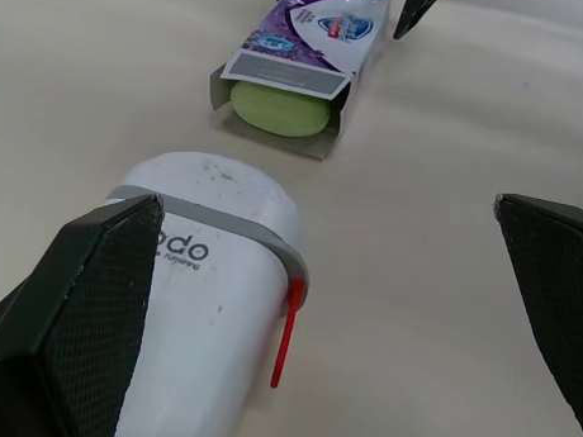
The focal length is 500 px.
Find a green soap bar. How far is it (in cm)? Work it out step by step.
Position in the image: (279, 112)
Edge pixels: (230, 100), (327, 124)
Apparent size = √((327 − 230)² + (124 − 100)²) = 100 px
Real size ≈ 5.0 cm
Depth = focal length × real size ÷ apparent size = 500 × 5.0 ÷ 100 = 25.0 cm
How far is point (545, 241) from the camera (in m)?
0.085
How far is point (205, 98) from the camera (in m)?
0.271
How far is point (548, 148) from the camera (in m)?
0.272
